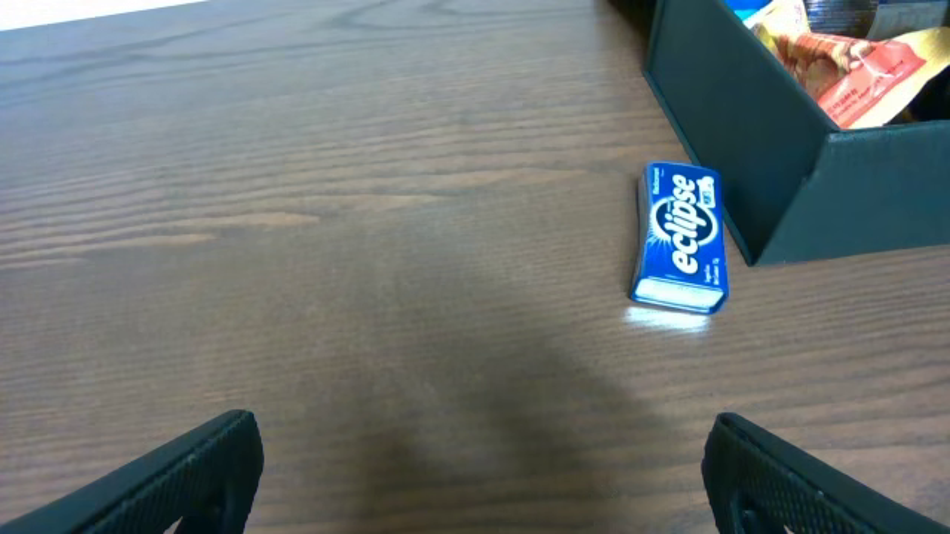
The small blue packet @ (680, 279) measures 0.037 m across.
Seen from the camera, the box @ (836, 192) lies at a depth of 0.197 m.
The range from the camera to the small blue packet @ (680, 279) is 0.210 m.
